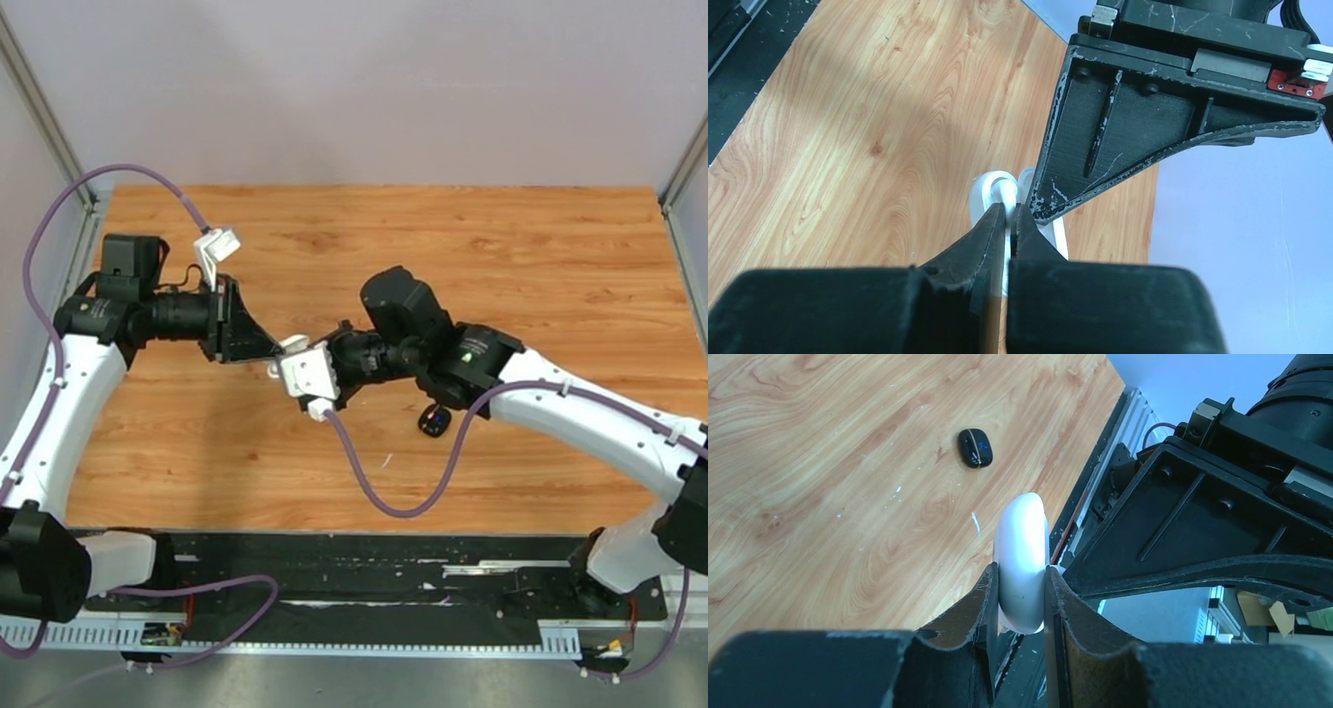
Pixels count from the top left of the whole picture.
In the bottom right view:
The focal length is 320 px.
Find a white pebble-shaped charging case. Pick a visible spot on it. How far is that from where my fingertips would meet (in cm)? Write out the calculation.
Where the fingertips would meet: pixel (1023, 571), depth ≈ 14.9 cm
White pebble-shaped charging case: pixel (1021, 538), depth ≈ 13.8 cm
Ahead = object depth - fingertip depth = 13.8 - 14.9 = -1.1 cm
Right of the fingertips ≈ -0.1 cm
Down from the fingertips ≈ -1.5 cm
Total distance = √(ahead² + right² + down²) = √((-1.1)² + (-0.1)² + (-1.5)²) = 1.9 cm
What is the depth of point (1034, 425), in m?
0.528
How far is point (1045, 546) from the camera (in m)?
0.142
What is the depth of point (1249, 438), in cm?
13.3
